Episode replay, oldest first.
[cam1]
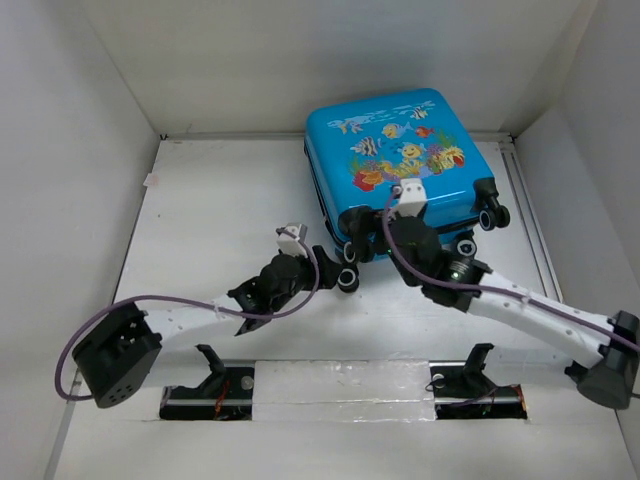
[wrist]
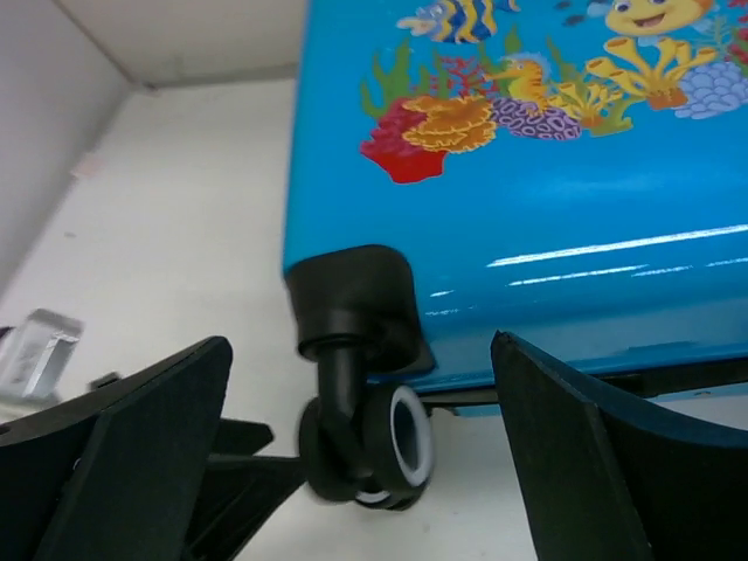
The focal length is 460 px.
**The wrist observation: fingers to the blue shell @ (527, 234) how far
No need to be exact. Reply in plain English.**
10 centimetres in a straight line.

